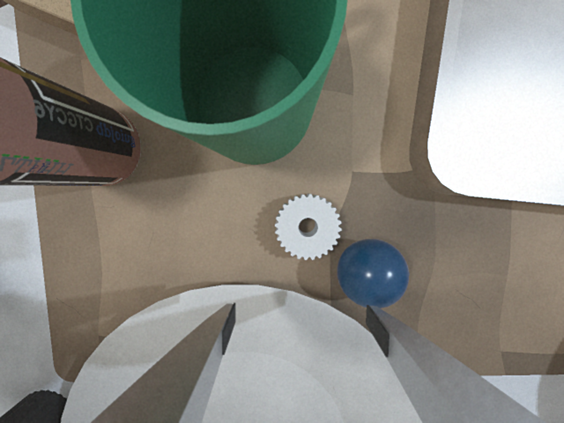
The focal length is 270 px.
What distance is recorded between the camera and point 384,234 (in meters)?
0.191

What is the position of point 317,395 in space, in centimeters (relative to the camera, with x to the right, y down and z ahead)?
(2.6, 13.3, 19.8)

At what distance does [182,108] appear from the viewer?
0.147 m

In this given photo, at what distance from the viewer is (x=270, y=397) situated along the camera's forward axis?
19.9 cm

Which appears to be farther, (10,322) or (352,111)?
(10,322)

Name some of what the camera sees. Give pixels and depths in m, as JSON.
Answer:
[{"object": "can", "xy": [60, 135], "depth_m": 0.119}, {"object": "gear", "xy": [312, 238], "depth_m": 0.174}, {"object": "ball", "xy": [373, 273], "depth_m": 0.152}, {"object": "mug", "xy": [217, 66], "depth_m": 0.179}]

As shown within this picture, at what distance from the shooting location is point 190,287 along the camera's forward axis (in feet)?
0.647

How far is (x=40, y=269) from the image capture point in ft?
0.657

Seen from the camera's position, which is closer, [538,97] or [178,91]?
[178,91]

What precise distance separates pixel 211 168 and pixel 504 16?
213mm

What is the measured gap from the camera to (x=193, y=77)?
0.540 ft

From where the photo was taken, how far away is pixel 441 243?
0.191 metres

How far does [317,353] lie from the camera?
190 mm

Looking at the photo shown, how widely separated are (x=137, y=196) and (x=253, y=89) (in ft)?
0.359

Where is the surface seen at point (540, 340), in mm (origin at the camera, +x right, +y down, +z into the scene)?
(185, 92, 196)

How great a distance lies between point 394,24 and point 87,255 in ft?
0.864

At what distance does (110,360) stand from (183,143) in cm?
15.7
